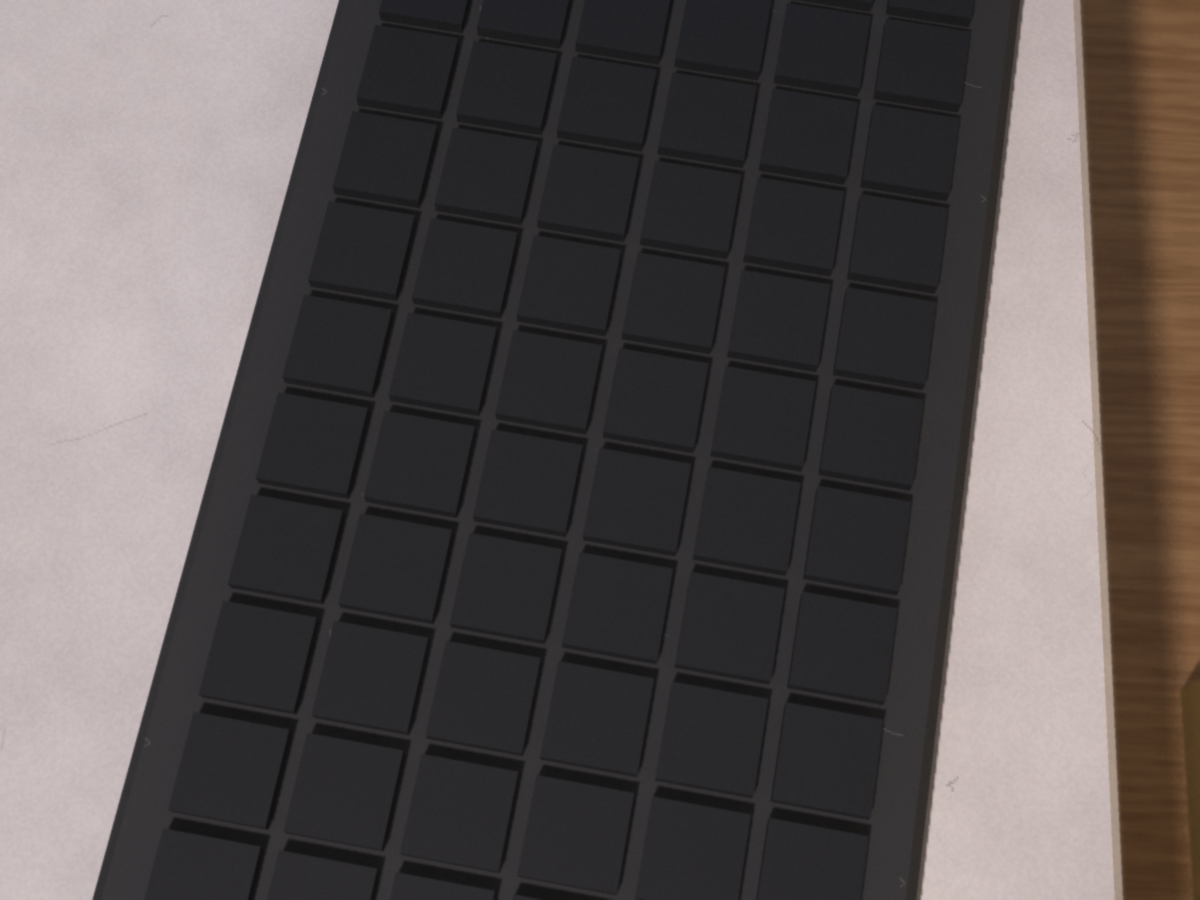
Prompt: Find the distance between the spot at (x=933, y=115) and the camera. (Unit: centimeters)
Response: approximately 31.4 centimetres

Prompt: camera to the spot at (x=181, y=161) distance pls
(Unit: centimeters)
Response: approximately 33.0 centimetres

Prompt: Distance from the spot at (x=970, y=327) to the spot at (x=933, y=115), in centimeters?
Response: approximately 4.2 centimetres

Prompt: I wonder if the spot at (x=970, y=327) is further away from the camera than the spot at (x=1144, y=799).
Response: no

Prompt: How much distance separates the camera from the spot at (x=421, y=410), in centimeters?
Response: approximately 29.7 centimetres

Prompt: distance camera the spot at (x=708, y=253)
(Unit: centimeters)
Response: approximately 30.7 centimetres

